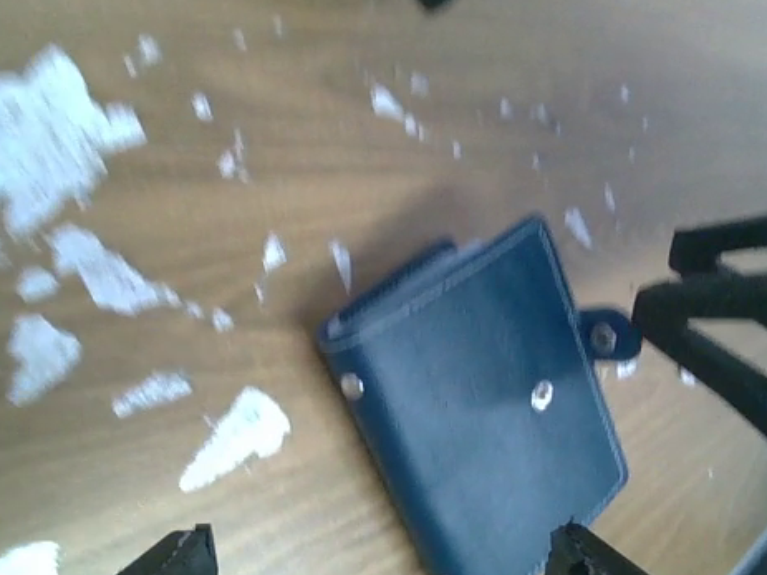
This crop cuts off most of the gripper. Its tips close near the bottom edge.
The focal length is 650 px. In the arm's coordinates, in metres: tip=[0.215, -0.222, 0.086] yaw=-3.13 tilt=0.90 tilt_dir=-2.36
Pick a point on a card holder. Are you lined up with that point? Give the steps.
Card holder: at (463, 360)
Spot straight below the gripper: (155, 515)
Gap right in the picture ≈ 0.080 m
Gap up in the picture ≈ 0.038 m
Picture right, in the arm's axes = (cos(yaw), sin(yaw)) = (cos(-3.13), sin(-3.13)) = (-1.000, -0.012)
Picture up, in the arm's axes = (-sin(yaw), cos(yaw)) = (0.012, -1.000)
Move = gap right × picture right + gap up × picture up = 0.080 × (-1.000, -0.012) + 0.038 × (0.012, -1.000) = (-0.080, -0.039) m
Goal = tip + move = (0.215, -0.222) + (-0.080, -0.039) = (0.135, -0.261) m
Length of the move = √((-0.080)² + (-0.039)²) = 0.089 m
Lined up (within 0.02 m)? 0.089 ≥ 0.02, so no
